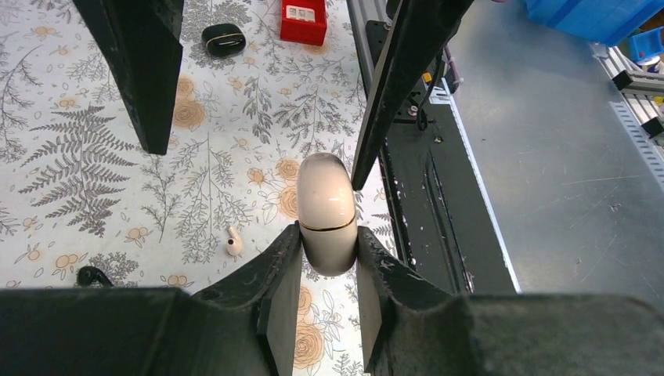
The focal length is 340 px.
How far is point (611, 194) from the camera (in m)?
0.498
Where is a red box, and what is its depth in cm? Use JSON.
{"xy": [304, 19], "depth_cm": 50.1}
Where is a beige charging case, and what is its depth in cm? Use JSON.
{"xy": [326, 200], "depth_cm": 12.5}
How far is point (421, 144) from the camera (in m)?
0.457
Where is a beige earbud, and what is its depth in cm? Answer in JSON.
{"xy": [234, 244], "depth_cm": 32.6}
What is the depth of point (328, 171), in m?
0.132
